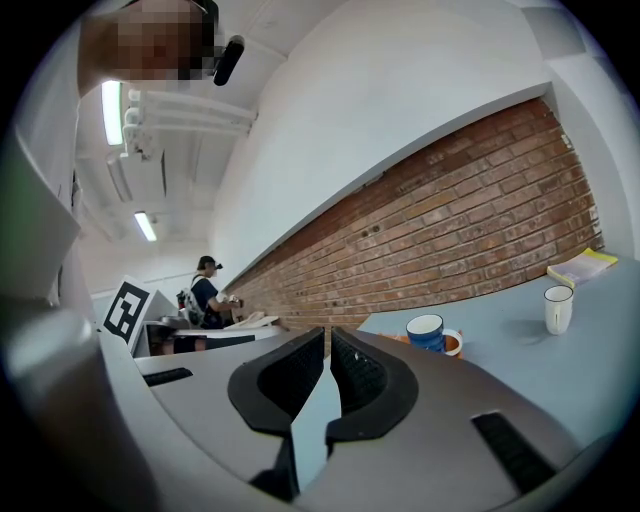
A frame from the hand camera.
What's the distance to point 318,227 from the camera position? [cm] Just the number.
99.6
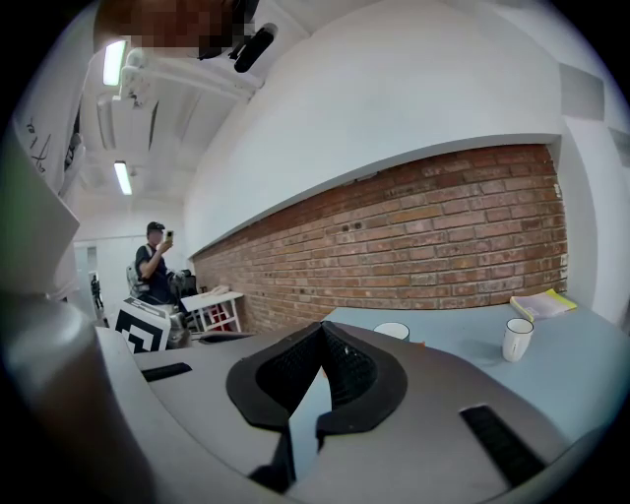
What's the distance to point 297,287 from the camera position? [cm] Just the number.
100.8
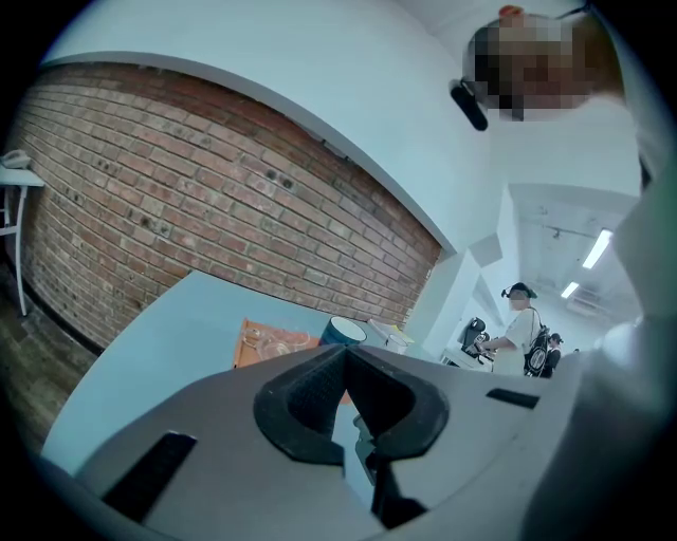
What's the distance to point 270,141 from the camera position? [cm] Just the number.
47.1
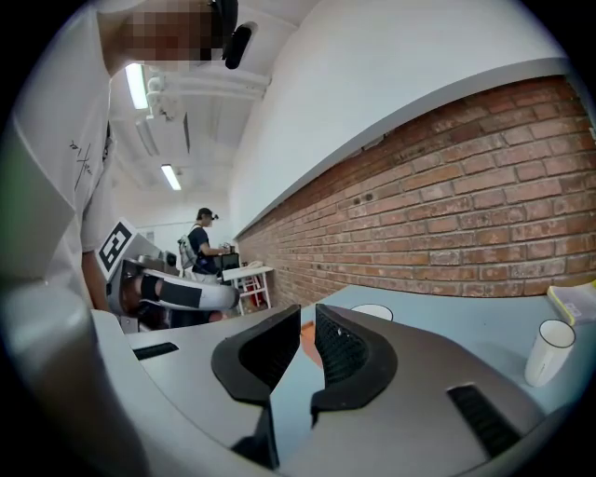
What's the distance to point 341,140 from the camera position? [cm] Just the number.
52.4
